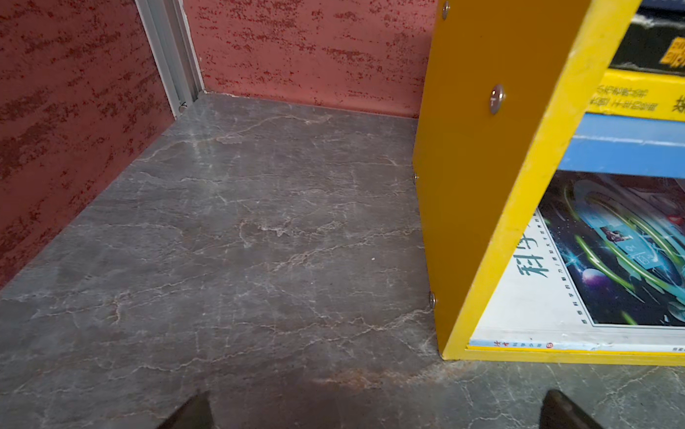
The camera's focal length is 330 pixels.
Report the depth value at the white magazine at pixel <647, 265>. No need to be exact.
Around 221 mm.
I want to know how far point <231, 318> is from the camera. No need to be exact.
The camera is 217 mm from point <231, 318>.
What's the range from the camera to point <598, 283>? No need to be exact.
212 mm.
